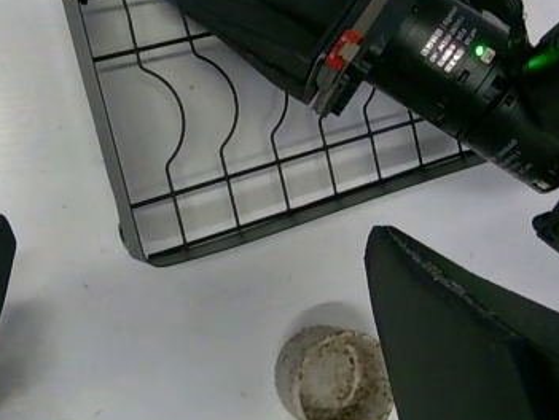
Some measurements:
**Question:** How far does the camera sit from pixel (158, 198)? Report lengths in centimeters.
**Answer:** 38.8 cm

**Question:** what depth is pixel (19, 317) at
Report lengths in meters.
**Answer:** 0.362 m

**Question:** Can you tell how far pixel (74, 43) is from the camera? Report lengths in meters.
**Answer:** 0.370 m

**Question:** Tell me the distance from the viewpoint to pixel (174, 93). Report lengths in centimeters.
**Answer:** 39.2 cm

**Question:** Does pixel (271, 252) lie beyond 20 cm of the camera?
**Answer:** Yes

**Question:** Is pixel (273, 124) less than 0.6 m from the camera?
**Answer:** Yes

